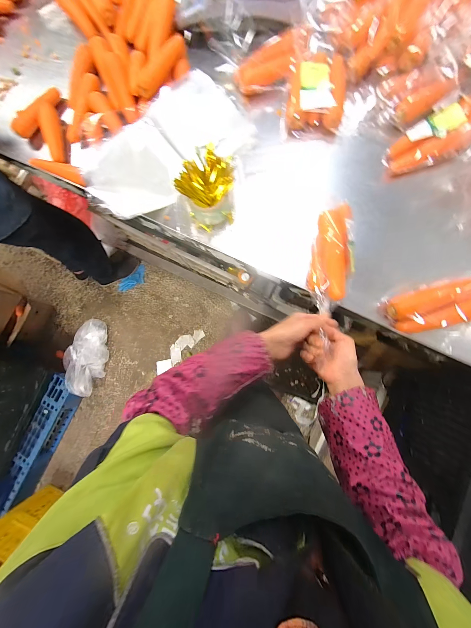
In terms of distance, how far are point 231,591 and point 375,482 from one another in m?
0.30

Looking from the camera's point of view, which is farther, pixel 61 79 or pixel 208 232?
pixel 61 79

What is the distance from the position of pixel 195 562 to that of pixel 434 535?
334mm

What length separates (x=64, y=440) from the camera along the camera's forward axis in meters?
1.32

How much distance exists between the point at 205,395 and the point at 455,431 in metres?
0.48

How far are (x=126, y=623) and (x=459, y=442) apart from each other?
56.7cm

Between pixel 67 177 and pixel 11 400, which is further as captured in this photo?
pixel 11 400

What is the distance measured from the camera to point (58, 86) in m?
0.66

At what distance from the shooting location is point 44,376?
1.23 meters

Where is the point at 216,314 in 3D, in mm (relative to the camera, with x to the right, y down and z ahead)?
(-113, 1, 1417)

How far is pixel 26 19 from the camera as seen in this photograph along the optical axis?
705 millimetres

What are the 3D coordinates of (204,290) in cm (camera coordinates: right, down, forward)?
(-18.4, -14.0, 141.4)

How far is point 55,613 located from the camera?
12.2cm

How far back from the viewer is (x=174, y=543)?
0.16m

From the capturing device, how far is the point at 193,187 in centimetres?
50.5

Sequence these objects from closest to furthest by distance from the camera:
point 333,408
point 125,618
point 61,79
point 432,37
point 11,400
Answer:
1. point 125,618
2. point 333,408
3. point 432,37
4. point 61,79
5. point 11,400

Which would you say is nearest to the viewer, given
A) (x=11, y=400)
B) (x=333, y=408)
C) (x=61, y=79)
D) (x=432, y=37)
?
(x=333, y=408)

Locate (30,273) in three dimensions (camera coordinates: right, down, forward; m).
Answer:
(-1.264, -0.252, 1.466)

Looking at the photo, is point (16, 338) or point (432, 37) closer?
point (432, 37)

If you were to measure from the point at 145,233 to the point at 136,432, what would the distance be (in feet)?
3.51

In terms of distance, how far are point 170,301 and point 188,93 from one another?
3.356ft

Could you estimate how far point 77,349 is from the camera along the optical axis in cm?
132.8

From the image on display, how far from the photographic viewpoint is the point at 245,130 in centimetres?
56.8
